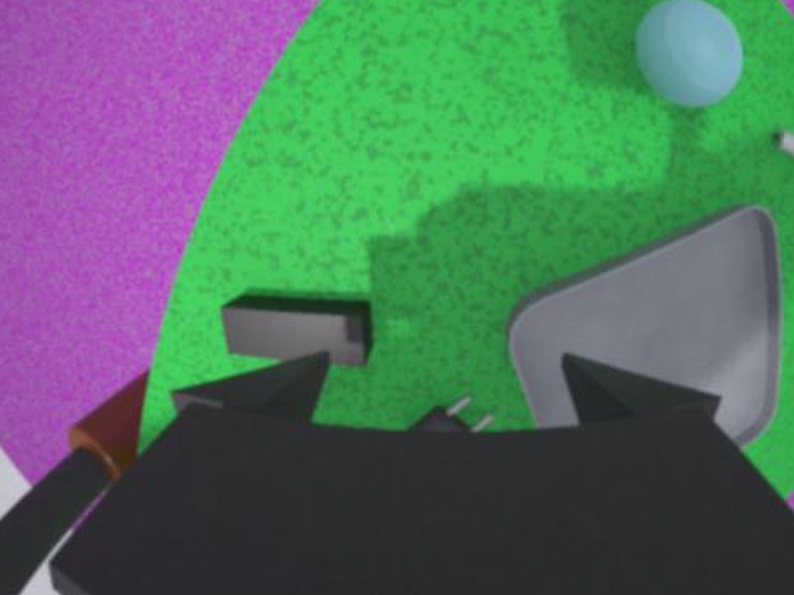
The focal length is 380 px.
The lateral and vertical move bringing the gripper in line with the ball is 0.10 m to the right and 0.13 m up.
Projected onto the approach axis, the distance from the fingertips to the tray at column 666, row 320 comes to 0.05 m.
In the end effector's frame, the spot at column 569, row 248's up/down displacement from the approach line is 0.03 m up.
The lateral move that lines the hand up with the block at column 298, row 328 is 0.07 m to the left.
